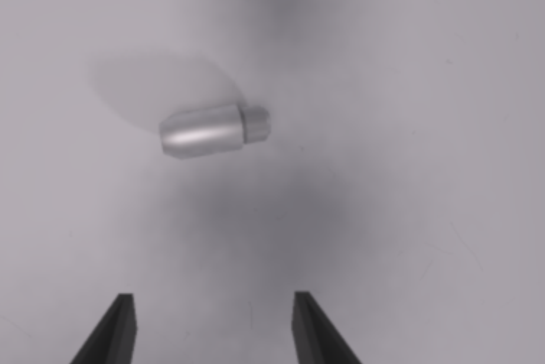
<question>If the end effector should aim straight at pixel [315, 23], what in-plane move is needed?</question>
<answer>right: 4.6 centimeters / up: 3.8 centimeters</answer>
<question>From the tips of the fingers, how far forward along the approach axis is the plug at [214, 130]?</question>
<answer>11.9 centimeters</answer>
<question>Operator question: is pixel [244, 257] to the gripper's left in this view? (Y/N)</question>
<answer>N</answer>
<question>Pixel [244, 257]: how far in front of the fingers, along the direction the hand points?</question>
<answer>13.7 centimeters</answer>
